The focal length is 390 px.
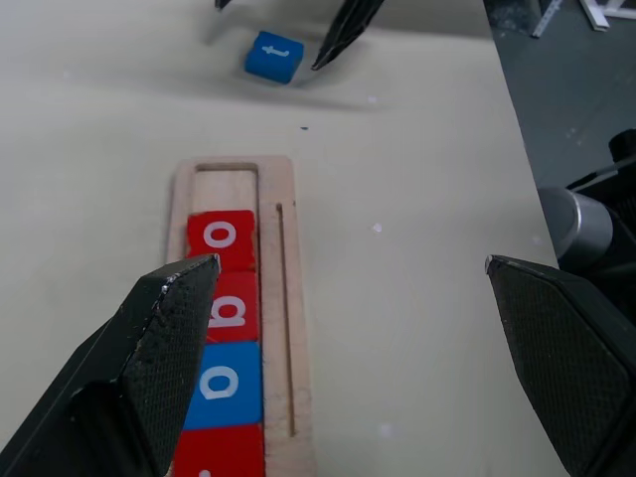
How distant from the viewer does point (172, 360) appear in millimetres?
73

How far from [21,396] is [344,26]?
0.239 meters

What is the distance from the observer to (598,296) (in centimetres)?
7.1

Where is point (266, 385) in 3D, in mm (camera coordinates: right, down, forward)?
(-20, 57, 153)

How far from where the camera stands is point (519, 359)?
8.6cm

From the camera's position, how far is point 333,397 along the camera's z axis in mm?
156

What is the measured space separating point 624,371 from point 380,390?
0.112 m

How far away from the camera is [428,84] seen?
10.05 inches

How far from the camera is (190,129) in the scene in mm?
220

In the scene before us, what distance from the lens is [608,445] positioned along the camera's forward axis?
0.060 m

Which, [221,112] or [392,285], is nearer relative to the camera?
[392,285]

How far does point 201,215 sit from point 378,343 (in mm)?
100

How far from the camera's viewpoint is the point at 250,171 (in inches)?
8.15

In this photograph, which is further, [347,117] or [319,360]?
[347,117]

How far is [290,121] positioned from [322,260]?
0.091 meters

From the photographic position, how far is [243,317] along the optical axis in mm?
162

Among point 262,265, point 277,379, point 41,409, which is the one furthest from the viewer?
point 262,265

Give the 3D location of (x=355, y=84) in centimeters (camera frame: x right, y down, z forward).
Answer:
(2.4, -9.8, 24.7)

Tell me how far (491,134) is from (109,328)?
0.781ft

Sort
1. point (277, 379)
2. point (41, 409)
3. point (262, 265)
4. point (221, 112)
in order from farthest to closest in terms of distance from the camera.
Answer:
point (221, 112), point (262, 265), point (277, 379), point (41, 409)

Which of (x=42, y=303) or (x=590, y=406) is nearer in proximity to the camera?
(x=590, y=406)

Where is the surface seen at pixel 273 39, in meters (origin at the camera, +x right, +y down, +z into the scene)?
(-0.028, -0.129, 0.250)

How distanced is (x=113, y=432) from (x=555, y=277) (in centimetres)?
8.2
